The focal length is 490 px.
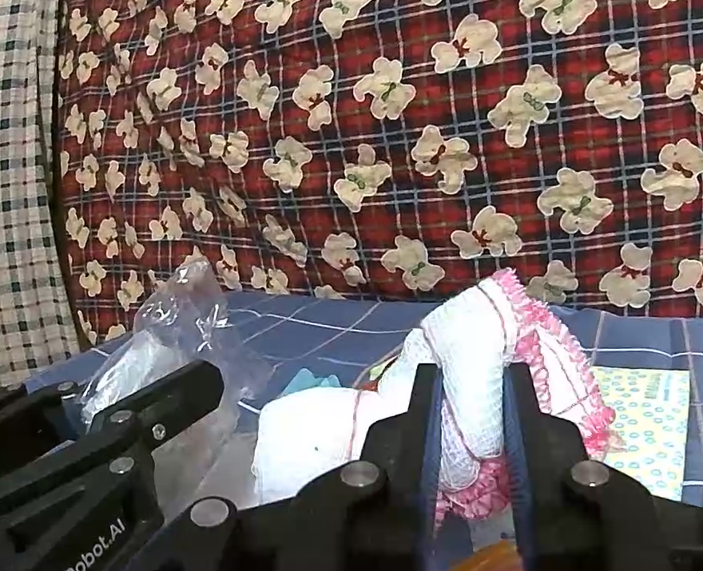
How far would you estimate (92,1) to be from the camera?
2.495ft

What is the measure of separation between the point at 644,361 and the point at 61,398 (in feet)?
1.326

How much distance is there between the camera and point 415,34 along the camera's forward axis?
1.552ft

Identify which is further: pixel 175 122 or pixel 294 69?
pixel 175 122

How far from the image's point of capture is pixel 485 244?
0.513 metres

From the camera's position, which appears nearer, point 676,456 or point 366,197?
point 676,456

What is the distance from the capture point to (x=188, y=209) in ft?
2.560

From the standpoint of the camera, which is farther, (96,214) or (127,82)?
(96,214)

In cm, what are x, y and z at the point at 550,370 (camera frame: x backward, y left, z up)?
(-11.1, -4.7, -2.1)

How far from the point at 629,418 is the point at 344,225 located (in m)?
0.437

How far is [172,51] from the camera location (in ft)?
2.192

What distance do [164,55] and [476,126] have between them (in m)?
0.523

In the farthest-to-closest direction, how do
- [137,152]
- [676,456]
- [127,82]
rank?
1. [137,152]
2. [127,82]
3. [676,456]

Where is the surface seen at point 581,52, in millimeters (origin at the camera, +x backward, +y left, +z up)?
(-393, -212, 225)

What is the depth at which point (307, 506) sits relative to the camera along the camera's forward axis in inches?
2.91

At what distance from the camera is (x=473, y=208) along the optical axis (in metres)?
0.506

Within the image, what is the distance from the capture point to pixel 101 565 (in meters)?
0.084

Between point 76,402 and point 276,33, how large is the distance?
1.776ft

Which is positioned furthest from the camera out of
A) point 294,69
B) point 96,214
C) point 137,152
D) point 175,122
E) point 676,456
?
point 96,214

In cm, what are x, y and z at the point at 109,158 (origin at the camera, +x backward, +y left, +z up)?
(-84.7, 48.2, 22.8)

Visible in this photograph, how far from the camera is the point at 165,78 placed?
0.684 metres

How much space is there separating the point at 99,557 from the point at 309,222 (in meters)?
0.554

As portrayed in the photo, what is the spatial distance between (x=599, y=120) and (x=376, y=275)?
31.7 cm
